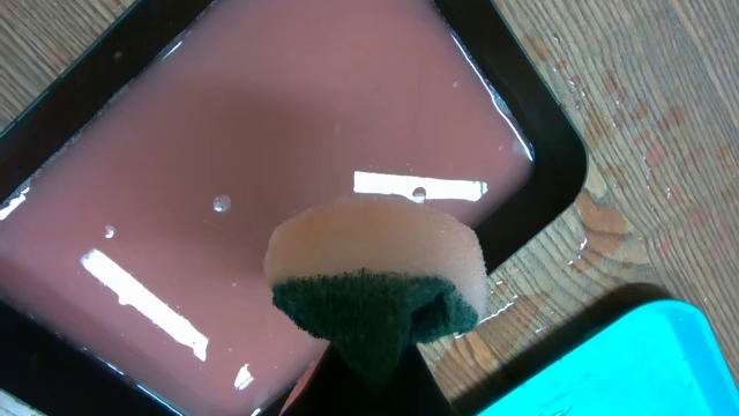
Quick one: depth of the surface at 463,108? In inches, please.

7.8 in or so.

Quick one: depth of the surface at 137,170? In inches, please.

7.1 in or so.

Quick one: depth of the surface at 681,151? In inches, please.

9.2 in or so.

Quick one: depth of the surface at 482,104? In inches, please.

7.9 in or so.

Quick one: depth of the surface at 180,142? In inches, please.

7.2 in or so.

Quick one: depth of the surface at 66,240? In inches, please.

7.2 in or so.

